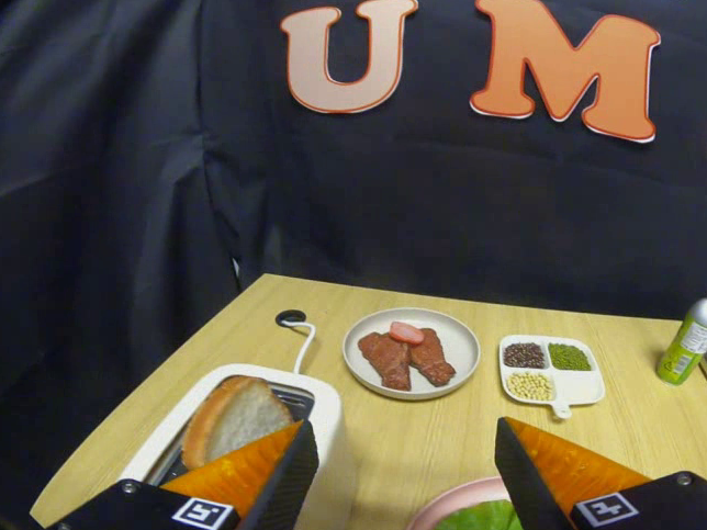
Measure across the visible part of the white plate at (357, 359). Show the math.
Physical span ≈ 20.3 cm
Edge pixels: (344, 353), (480, 353)
Apparent span = 480 - 344 = 136 px
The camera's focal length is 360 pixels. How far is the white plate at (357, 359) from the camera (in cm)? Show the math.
Distance = focal length * physical span / apparent span = 360 * 20.3 / 136 = 53.7 cm
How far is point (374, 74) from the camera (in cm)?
62.4
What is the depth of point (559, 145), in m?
0.60
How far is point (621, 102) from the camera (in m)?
0.51
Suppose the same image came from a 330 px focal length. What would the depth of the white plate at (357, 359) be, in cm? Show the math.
Distance = focal length * physical span / apparent span = 330 * 20.3 / 136 = 49.3 cm
